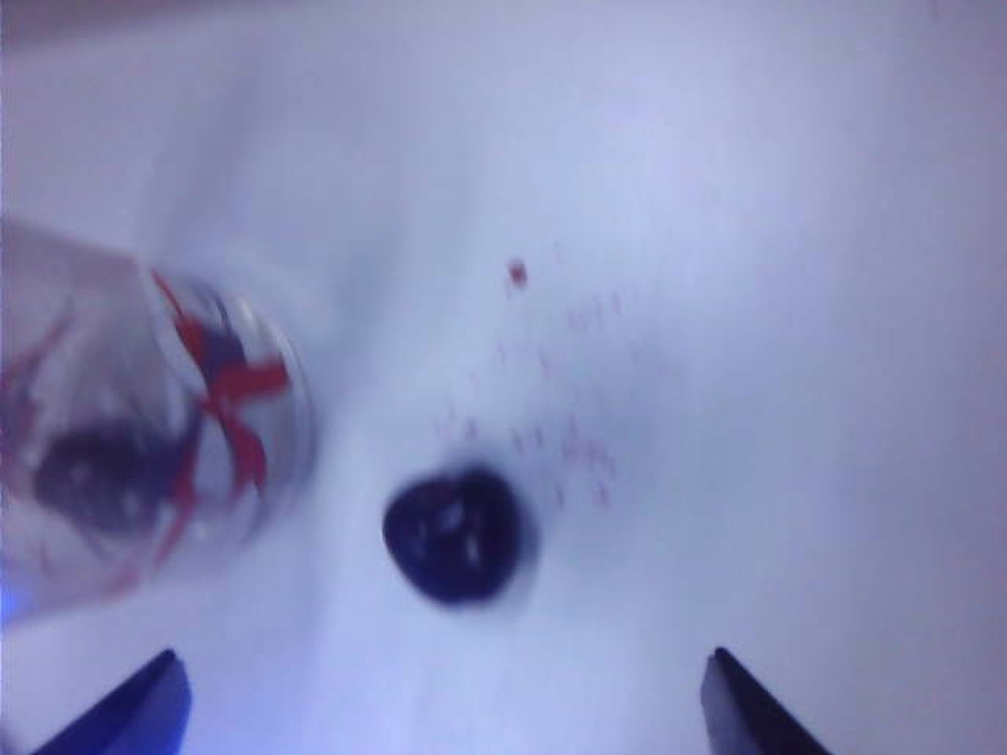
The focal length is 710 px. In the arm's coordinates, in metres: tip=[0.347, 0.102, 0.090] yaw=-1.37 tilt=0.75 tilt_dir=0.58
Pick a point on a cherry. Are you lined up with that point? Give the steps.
Cherry: at (457, 534)
Where the gripper would land, going straight down: (573, 583)
Gap right in the picture ≈ -0.018 m
Gap up in the picture ≈ 0.012 m
Picture right, in the arm's axes = (cos(yaw), sin(yaw)) = (cos(-1.37), sin(-1.37)) = (0.199, -0.980)
Picture up, in the arm's axes = (-sin(yaw), cos(yaw)) = (0.980, 0.199)
Move = gap right × picture right + gap up × picture up = -0.018 × (0.199, -0.980) + 0.012 × (0.980, 0.199) = (0.008, 0.020) m
Goal = tip + move = (0.347, 0.102) + (0.008, 0.020) = (0.355, 0.122) m
Length of the move = √(0.008² + 0.020²) = 0.022 m
Lined up (within 0.02 m)? 0.022 ≥ 0.02, so no
